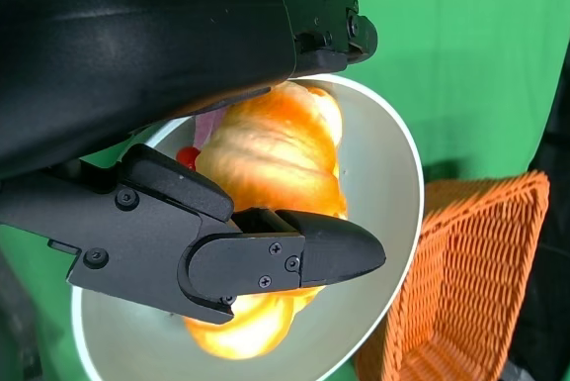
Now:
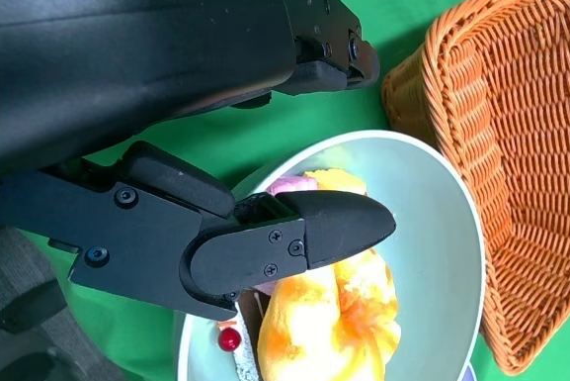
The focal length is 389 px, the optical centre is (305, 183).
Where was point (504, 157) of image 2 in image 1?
[443, 282]
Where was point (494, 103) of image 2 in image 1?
[451, 239]
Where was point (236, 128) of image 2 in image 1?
hidden
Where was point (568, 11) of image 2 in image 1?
[529, 205]
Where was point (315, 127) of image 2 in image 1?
hidden
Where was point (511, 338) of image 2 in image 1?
out of view
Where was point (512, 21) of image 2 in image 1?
hidden
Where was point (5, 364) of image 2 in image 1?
out of view
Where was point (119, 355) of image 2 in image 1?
out of view
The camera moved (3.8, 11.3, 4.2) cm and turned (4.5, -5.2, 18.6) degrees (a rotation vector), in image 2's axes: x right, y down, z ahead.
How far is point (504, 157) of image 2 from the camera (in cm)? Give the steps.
Same point in image 1: (443, 282)
Lens distortion: small
Corrected for the turn = (443, 282) rotated by (-4.5, 5.2, -18.6) degrees = (518, 261)
Parallax in y = 261 - 157 = 104 px
Pixels from centre = 261 - 183 = 78 px
Depth = (focal length * move down - pixels from centre * move ahead) / parallax = (389 * 11.3 - 78 * 4.2) / 104 = (4395.7 - 327.6) / 104 = 4068.1 / 104 = 39.1 cm
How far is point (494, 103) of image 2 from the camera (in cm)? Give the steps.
Same point in image 1: (451, 239)
Lens distortion: small
Corrected for the turn = (451, 239) rotated by (-4.5, 5.2, -18.6) degrees = (510, 215)
Parallax in y = 215 - 103 = 112 px
Pixels from centre = 215 - 183 = 32 px
Depth = (focal length * move down - pixels from centre * move ahead) / parallax = (389 * 11.3 - 32 * 4.2) / 112 = (4395.7 - 134.4) / 112 = 4261.3 / 112 = 38.0 cm
